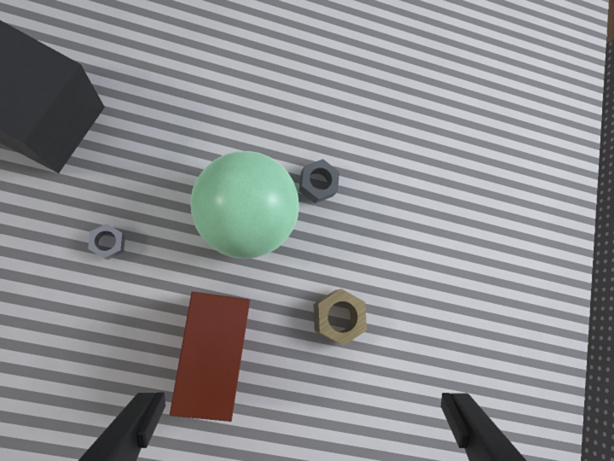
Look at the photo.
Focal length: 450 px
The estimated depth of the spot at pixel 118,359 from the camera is 28.2 centimetres.
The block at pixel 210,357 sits 24.7 centimetres from the camera.
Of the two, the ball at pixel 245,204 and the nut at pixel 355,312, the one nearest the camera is the ball.
